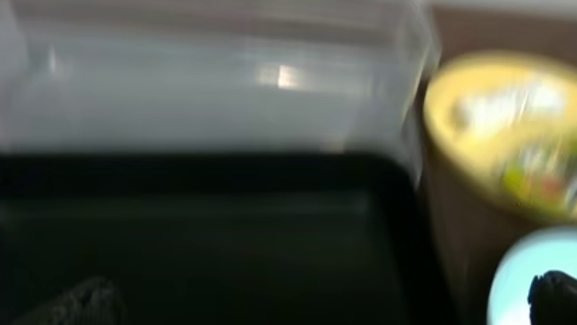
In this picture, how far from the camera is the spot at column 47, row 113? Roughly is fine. ~0.30m
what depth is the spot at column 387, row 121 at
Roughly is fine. ~0.28m
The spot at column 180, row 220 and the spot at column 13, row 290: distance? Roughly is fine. ~0.09m
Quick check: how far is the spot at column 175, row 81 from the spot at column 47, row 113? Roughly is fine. ~0.09m
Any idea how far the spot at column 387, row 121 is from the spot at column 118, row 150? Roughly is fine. ~0.17m
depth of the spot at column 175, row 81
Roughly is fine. ~0.27m
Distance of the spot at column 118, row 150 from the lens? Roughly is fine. ~0.28m
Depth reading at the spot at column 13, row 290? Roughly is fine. ~0.25m
